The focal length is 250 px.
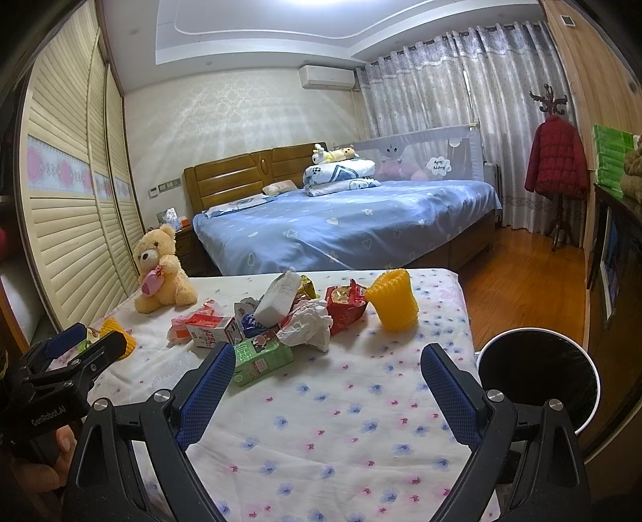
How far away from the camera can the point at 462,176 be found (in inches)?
63.06

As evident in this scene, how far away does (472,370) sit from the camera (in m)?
0.22

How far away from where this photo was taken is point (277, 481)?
15.5cm

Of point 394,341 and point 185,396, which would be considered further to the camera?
point 394,341

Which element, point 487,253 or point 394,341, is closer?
point 394,341

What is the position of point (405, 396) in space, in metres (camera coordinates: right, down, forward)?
(0.081, 0.121, 0.222)

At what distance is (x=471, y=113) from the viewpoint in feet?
5.70

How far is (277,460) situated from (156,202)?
8.262 feet

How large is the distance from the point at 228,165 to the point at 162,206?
78.8cm

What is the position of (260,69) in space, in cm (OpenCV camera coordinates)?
(-76.0, -240.2, 204.8)

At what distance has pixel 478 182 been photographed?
1410 millimetres

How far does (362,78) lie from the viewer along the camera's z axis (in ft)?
8.25

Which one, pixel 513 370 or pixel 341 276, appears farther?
pixel 341 276

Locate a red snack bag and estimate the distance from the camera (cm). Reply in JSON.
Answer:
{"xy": [344, 307], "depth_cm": 32.9}

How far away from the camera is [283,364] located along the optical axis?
0.972 feet

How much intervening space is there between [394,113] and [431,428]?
127.43 inches

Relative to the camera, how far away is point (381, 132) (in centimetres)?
277.4

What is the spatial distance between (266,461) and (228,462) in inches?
1.58

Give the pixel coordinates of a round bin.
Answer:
(538, 380)
